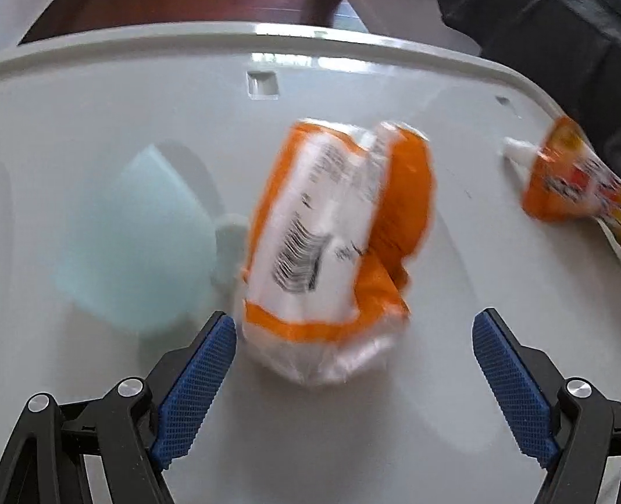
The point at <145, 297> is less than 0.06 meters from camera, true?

no

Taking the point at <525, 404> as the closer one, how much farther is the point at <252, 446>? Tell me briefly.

About 0.045 meters.

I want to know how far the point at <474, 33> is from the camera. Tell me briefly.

Close to 0.415 meters.

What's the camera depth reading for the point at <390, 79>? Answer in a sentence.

It's roughly 0.240 meters from the lens.

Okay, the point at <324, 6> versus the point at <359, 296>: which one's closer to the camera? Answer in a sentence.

The point at <359, 296> is nearer the lens.

